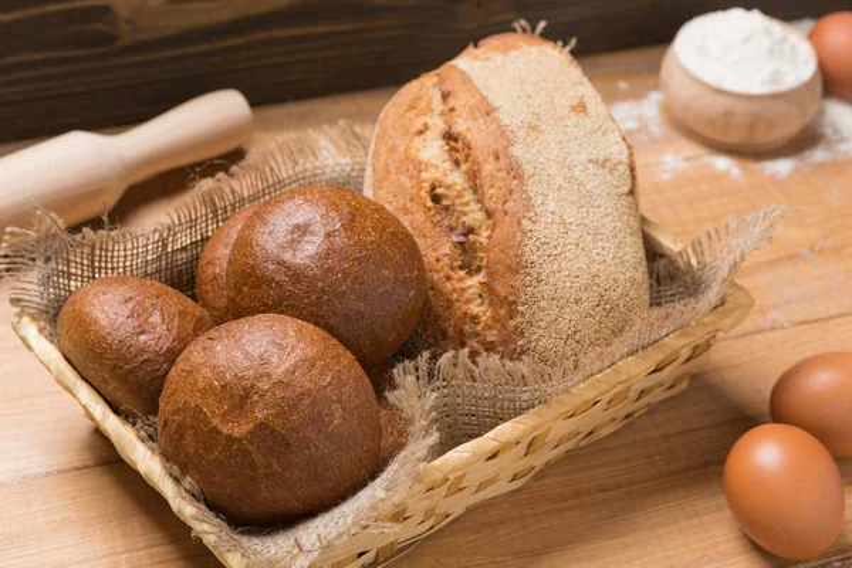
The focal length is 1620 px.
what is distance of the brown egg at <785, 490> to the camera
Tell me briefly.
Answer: Looks like 65.0 centimeters.
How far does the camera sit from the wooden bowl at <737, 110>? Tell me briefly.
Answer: Close to 87.0 centimeters.
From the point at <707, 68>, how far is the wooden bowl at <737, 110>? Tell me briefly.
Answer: Straight line: 2.8 centimeters.
